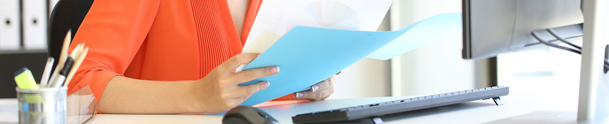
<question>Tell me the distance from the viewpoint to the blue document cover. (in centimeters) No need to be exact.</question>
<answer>109</answer>
